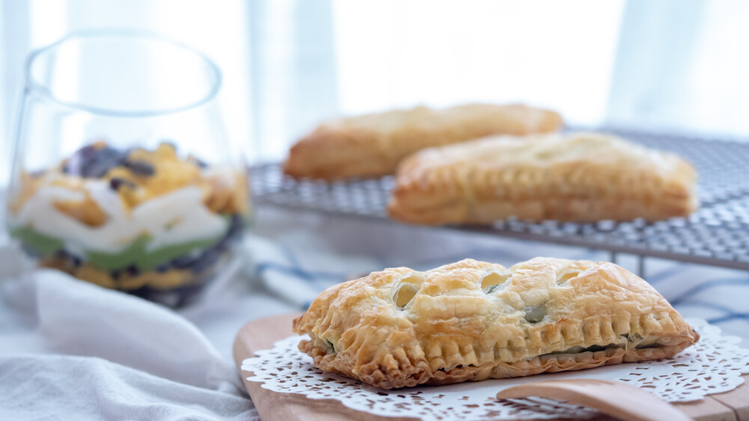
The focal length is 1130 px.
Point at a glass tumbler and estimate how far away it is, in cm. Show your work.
Pixel: (127, 167)
Edge pixels: (80, 34), (174, 306)
Size in the image = √((174 - 80)² + (306 - 34)²) = 288 px
Physical size ≈ 11.2 cm
Depth = focal length × physical size / size in the image = 1130 × 11.2 / 288 = 43.9 cm
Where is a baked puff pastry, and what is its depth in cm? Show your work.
Pixel: (488, 324)
Edge pixels: (293, 330), (677, 315)
Size in the image = √((677 - 293)² + (330 - 315)²) = 384 px
Physical size ≈ 11.1 cm
Depth = focal length × physical size / size in the image = 1130 × 11.1 / 384 = 32.7 cm
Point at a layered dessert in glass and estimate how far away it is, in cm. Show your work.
Pixel: (133, 220)
Edge pixels: (10, 211), (246, 224)
Size in the image = √((246 - 10)² + (224 - 211)²) = 236 px
Physical size ≈ 9.0 cm
Depth = focal length × physical size / size in the image = 1130 × 9.0 / 236 = 43.1 cm
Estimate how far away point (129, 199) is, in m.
0.422
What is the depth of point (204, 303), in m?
0.462
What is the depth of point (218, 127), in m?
0.457
